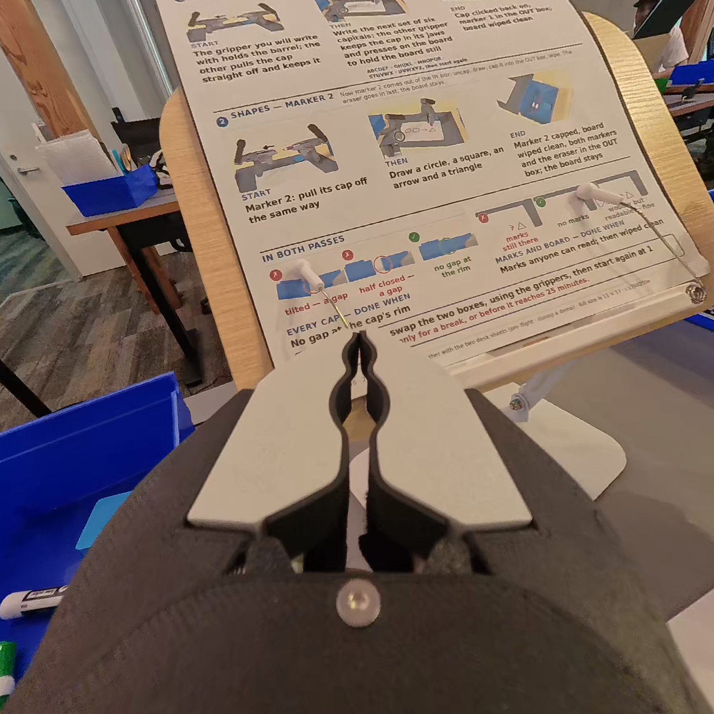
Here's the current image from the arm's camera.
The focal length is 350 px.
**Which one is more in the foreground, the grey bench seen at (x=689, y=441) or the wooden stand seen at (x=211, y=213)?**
the wooden stand

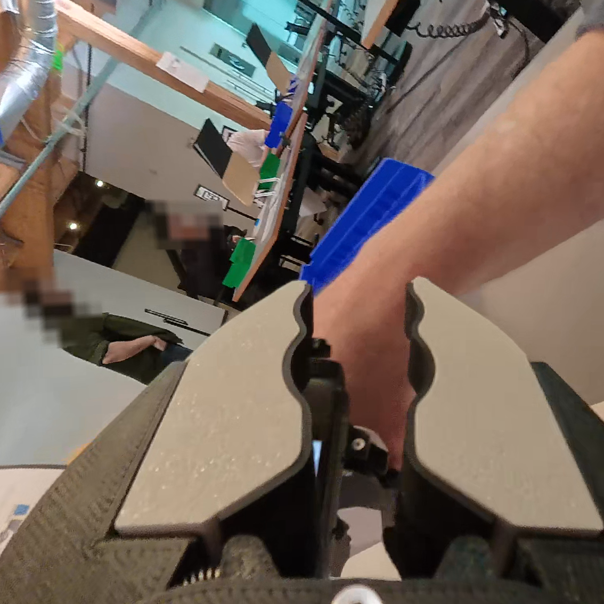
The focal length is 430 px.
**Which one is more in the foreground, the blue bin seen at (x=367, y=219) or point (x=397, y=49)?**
the blue bin seen at (x=367, y=219)

